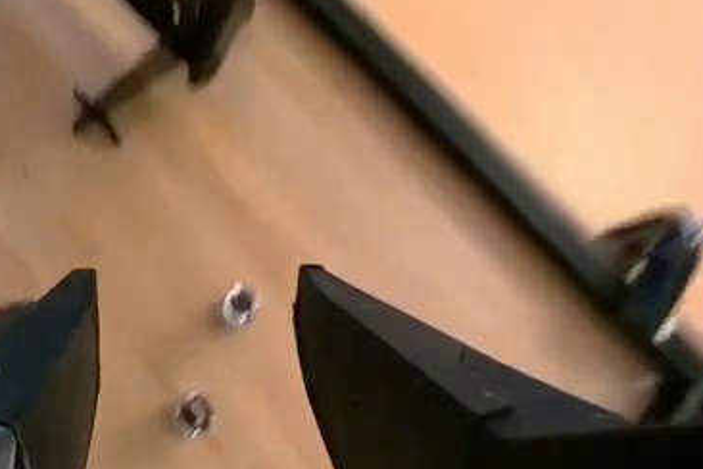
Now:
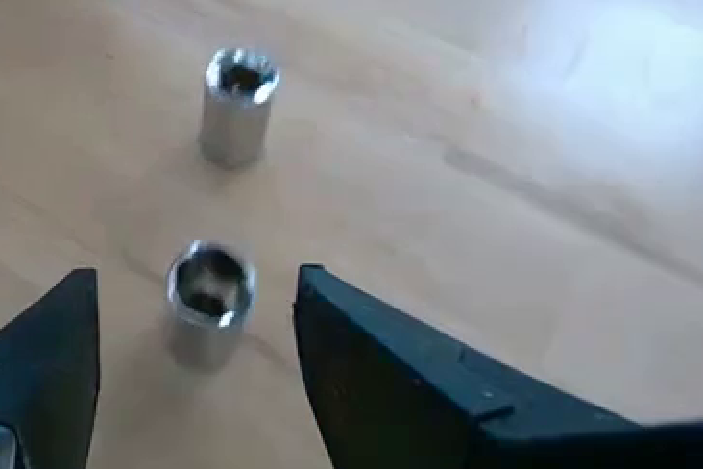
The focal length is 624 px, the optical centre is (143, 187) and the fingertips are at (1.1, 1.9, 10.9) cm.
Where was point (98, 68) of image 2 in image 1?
[166, 240]
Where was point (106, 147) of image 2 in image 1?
[159, 294]
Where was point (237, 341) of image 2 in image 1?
[200, 438]
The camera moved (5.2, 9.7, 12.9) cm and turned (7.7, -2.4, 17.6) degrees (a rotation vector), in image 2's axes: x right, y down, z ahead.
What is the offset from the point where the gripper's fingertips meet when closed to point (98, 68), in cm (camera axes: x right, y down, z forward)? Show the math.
Same point in image 1: (166, 240)
Lens distortion: small
With the camera's turn undone = (166, 240) rotated by (-7.7, 2.4, -17.6) degrees = (221, 311)
Disparity in y = 311 - 68 = 243 px
Pixels from centre = 311 - 187 = 124 px
Depth = (focal length * move down - pixels from centre * move ahead) / disparity = (624 * 9.7 - 124 * 12.9) / 243 = (6052.8 - 1599.6) / 243 = 4453.2 / 243 = 18.3 cm
Right of the camera = (x - centre x) * depth / focal length = (98 - 143) * 18.3 / 624 = -1.3 cm
Down from the camera = (y - centre y) * depth / focal length = (68 - 187) * 18.3 / 624 = -3.5 cm
Offset = (right, down, depth) - fingertips = (-1.3, -3.5, 18.3) - (1.1, 1.9, 10.9) = (-2.4, -5.4, 7.4) cm
Between the fingers? no
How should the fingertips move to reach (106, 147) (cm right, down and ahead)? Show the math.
Same point in image 1: (159, 294)
Lens distortion: small
With the camera's turn undone = (159, 294) rotated by (-7.7, 2.4, -17.6) degrees = (232, 368)
Disparity in y = 368 - 147 = 221 px
Pixels from centre = 368 - 187 = 181 px
Depth = (focal length * move down - pixels from centre * move ahead) / disparity = (624 * 9.7 - 181 * 12.9) / 221 = (6052.8 - 2334.9) / 221 = 3717.9 / 221 = 16.8 cm
Right of the camera = (x - centre x) * depth / focal length = (106 - 143) * 16.8 / 624 = -1.0 cm
Down from the camera = (y - centre y) * depth / focal length = (147 - 187) * 16.8 / 624 = -1.1 cm
Offset = (right, down, depth) - fingertips = (-1.0, -1.1, 16.8) - (1.1, 1.9, 10.9) = (-2.1, -3.0, 5.9) cm
Between the fingers? no
